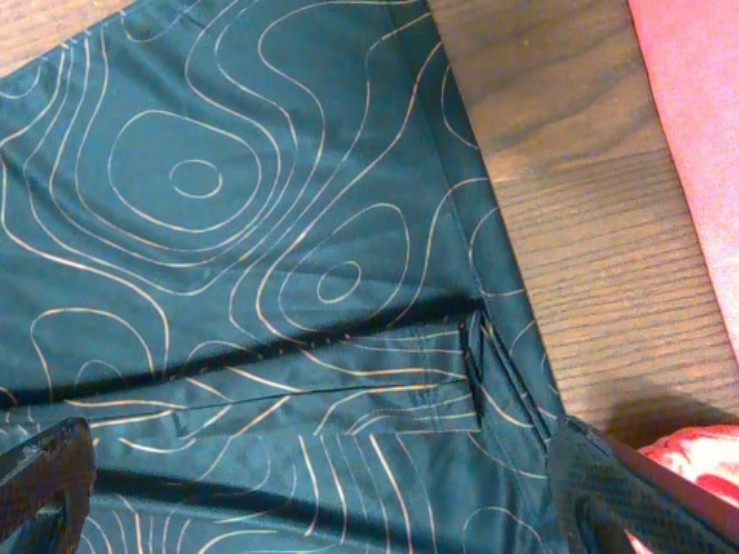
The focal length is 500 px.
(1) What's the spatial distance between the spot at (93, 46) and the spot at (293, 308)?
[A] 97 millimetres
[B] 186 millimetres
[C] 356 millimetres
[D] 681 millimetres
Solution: B
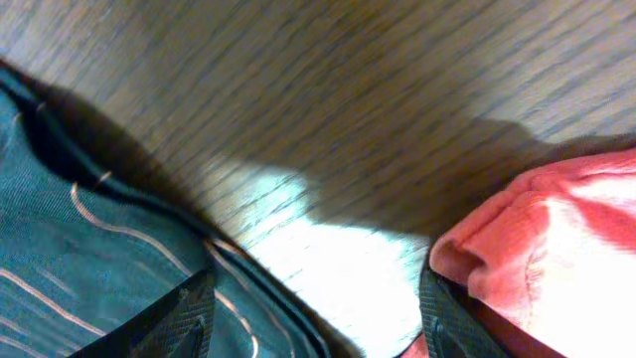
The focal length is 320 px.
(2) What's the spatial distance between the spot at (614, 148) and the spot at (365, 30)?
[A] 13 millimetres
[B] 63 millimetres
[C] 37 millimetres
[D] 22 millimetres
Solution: B
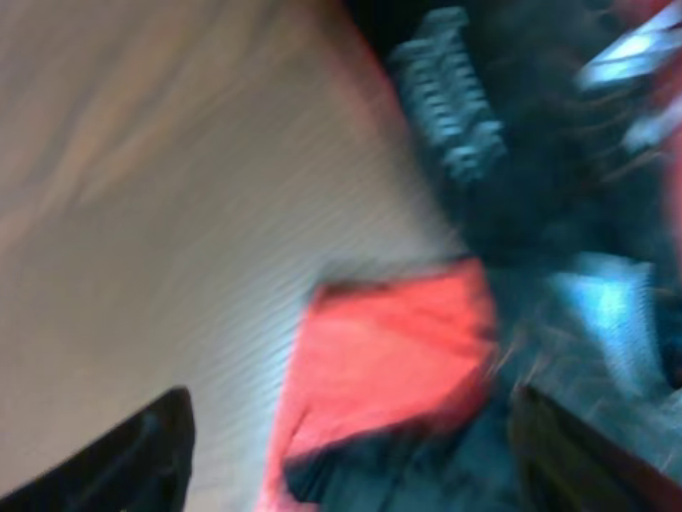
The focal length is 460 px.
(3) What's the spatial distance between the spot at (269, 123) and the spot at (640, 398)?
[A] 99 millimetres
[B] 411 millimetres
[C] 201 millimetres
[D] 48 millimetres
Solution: C
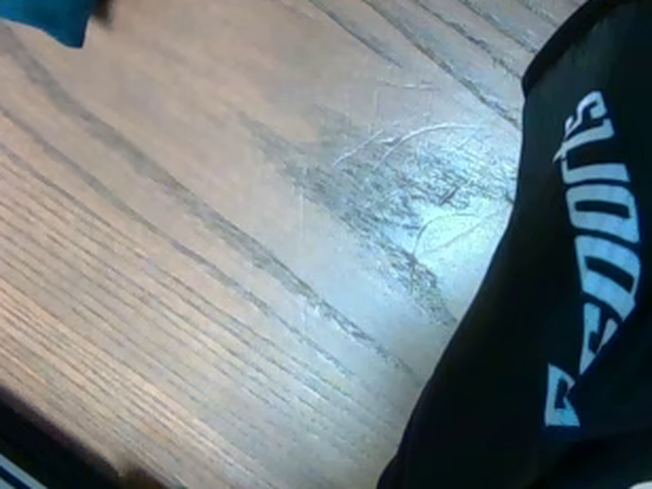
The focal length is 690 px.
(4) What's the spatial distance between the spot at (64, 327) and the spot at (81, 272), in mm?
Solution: 29 millimetres
